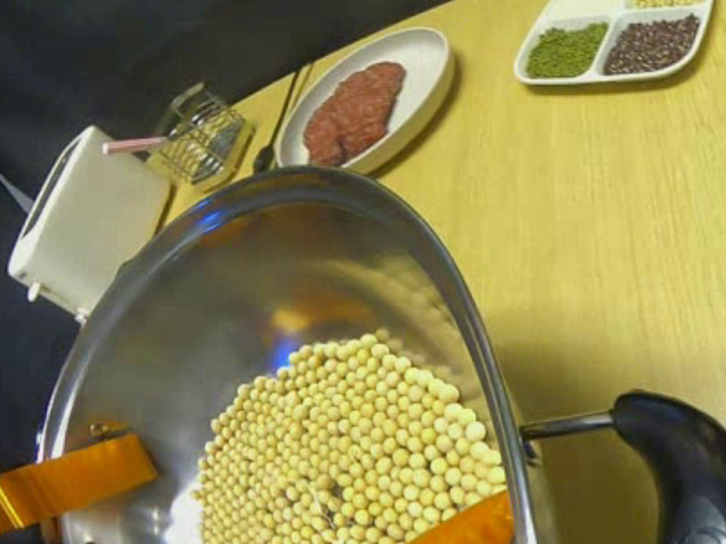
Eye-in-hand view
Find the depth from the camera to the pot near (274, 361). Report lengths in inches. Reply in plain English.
The pot near (274, 361) appears at a camera distance of 10.8 inches.
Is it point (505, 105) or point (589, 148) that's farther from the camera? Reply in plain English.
Given point (505, 105) and point (589, 148), the farther one from the lens is point (505, 105).
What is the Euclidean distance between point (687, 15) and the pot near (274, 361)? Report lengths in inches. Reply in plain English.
Measured point to point, point (687, 15) and the pot near (274, 361) are 15.9 inches apart.
